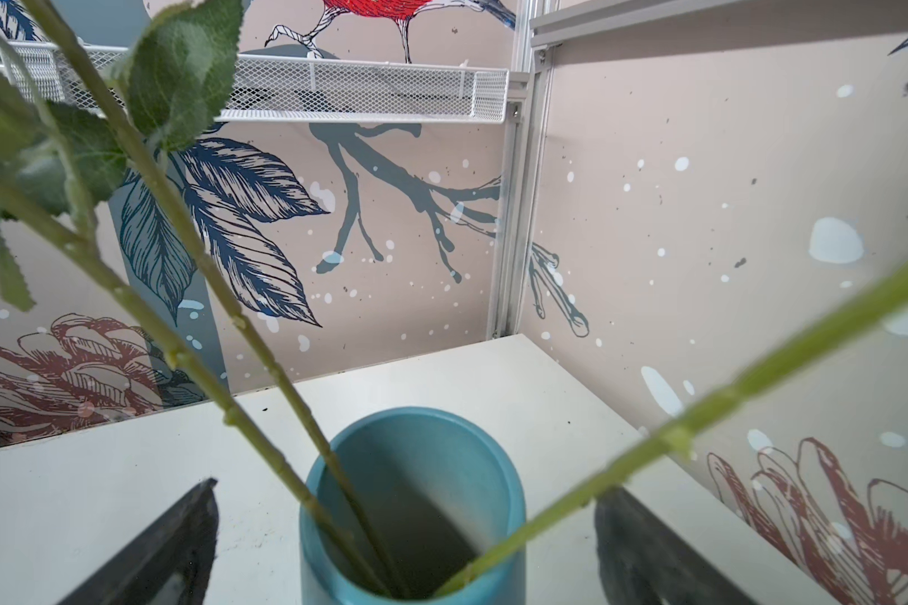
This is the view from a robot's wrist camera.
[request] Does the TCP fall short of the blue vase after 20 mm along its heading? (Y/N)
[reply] Y.
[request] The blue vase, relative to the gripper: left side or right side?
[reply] Right.
